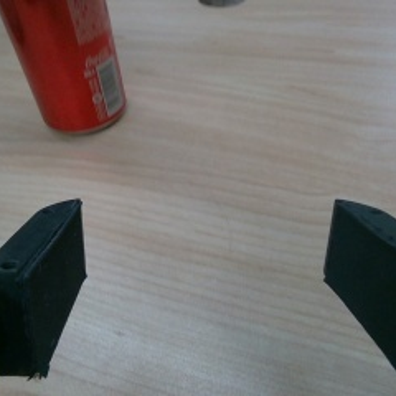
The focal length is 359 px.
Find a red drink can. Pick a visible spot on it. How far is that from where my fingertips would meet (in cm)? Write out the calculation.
Where the fingertips would meet: pixel (202, 225), depth ~ 11.2 cm
Red drink can: pixel (65, 61), depth ~ 19.2 cm
Forward = object depth - fingertip depth = 19.2 - 11.2 = 8.0 cm
Right of the fingertips ~ -6.7 cm
Down from the fingertips ~ -8.2 cm
Straight-line distance = sqrt(forward**2 + right**2 + down**2) = sqrt(8.0**2 + (-6.7)**2 + (-8.2)**2) = 13.3 cm
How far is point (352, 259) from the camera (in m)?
0.088
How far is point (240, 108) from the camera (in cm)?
23.6
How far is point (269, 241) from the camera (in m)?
0.167
